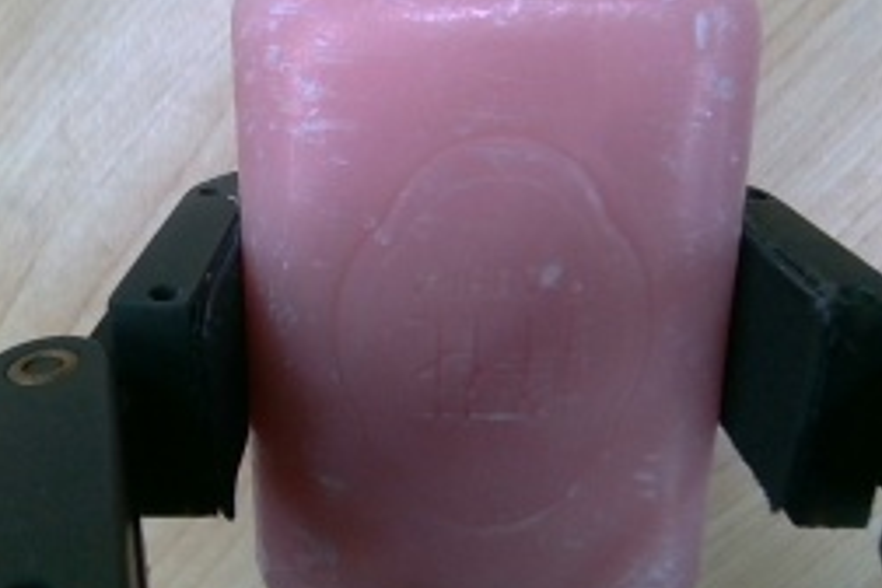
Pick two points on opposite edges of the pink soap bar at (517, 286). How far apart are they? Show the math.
Real size ≈ 5.3 cm
Edges: (250, 286), (729, 286)
Size in pixels = 729 − 250 = 479 px
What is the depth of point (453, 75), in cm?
7.5
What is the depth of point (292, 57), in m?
0.076
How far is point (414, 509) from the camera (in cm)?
8.7
